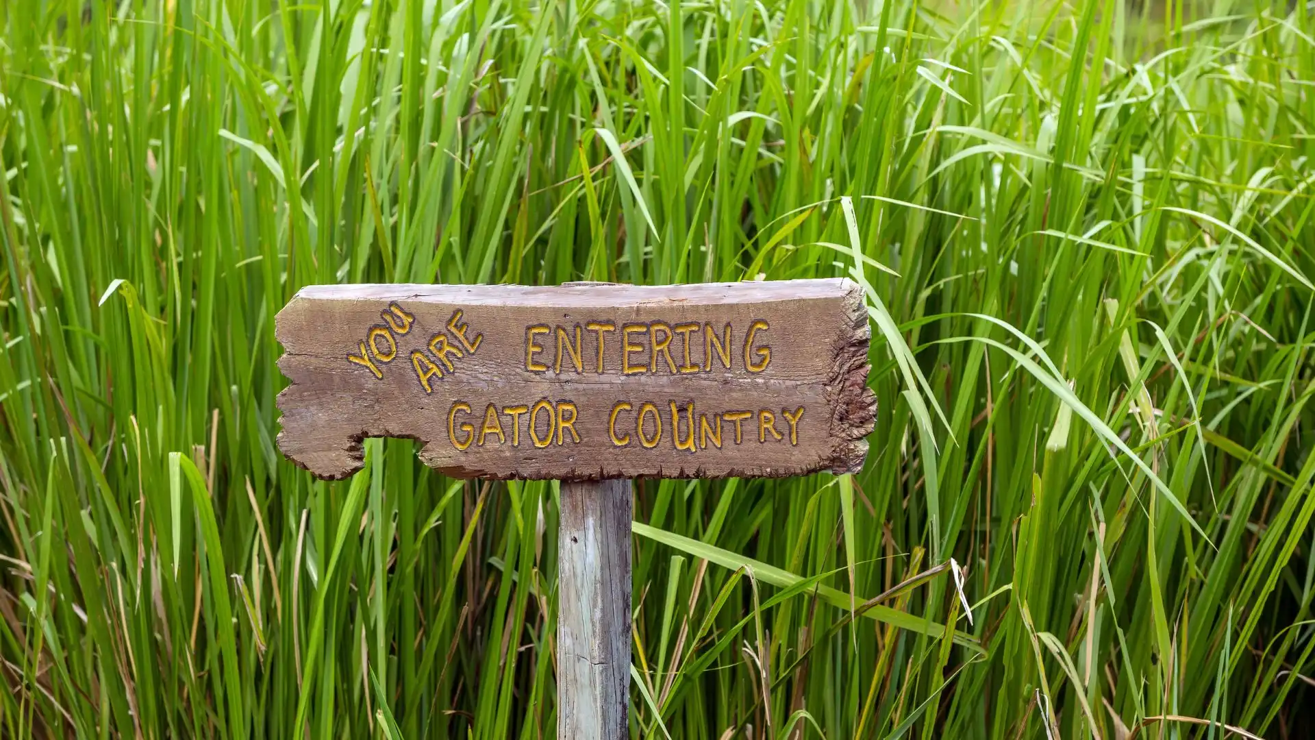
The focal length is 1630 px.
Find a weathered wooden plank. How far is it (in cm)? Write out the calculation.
Location: (581, 379)
Endpoints: (281, 369), (866, 379)
Size in pixels = sqrt((866 - 281)**2 + (379 - 369)**2) = 585 px
True size ~ 71.5 cm
Depth = focal length * true size / size in pixels = 1630 * 71.5 / 585 = 199.2 cm
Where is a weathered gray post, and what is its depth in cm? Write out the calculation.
Location: (594, 611)
Endpoints: (592, 735), (594, 482)
Size in pixels = sqrt((594 - 592)**2 + (735 - 482)**2) = 253 px
True size ~ 33.1 cm
Depth = focal length * true size / size in pixels = 1630 * 33.1 / 253 = 213.3 cm
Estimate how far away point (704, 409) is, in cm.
197.3
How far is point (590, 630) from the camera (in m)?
2.13
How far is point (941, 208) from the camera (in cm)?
256.6
